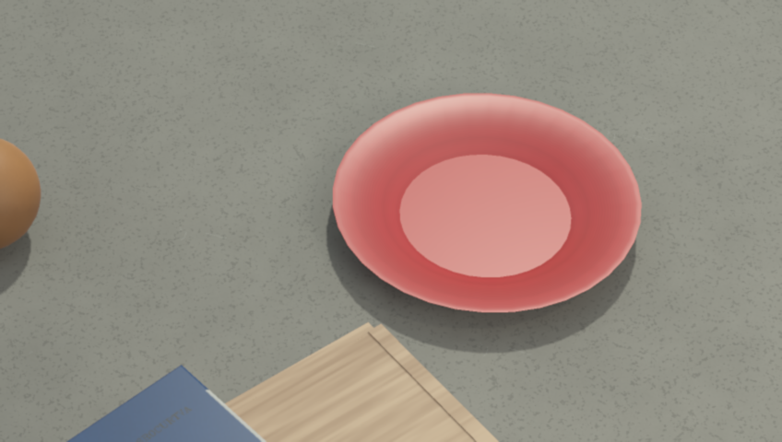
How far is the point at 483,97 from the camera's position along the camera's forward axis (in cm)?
93.4

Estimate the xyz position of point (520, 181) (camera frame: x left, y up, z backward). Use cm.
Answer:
(-6.6, 2.0, -90.8)

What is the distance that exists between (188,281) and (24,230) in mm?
83

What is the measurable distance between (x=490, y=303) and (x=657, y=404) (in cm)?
9.1

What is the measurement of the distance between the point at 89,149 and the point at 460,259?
8.16 inches

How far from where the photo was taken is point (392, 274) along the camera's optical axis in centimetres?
84.6

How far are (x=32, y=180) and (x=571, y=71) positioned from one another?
304mm

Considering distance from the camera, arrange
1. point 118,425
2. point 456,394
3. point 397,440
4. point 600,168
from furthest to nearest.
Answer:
point 600,168
point 456,394
point 397,440
point 118,425

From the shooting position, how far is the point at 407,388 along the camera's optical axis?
58.1cm

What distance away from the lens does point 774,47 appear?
3.255 feet

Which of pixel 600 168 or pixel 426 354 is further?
pixel 600 168

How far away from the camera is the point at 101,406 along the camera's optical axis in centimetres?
80.8

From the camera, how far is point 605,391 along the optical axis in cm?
81.9

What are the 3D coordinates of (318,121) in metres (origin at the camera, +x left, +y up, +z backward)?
(0.039, 0.053, -0.944)

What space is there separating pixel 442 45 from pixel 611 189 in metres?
0.15

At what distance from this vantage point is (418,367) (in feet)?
1.92

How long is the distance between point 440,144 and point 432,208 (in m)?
0.04

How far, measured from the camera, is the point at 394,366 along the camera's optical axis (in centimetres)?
58.7

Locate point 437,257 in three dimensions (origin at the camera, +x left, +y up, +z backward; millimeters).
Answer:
(-23, -18, -871)

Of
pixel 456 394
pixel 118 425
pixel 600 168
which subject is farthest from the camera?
pixel 600 168

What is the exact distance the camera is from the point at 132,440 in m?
0.44

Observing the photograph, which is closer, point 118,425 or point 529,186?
point 118,425
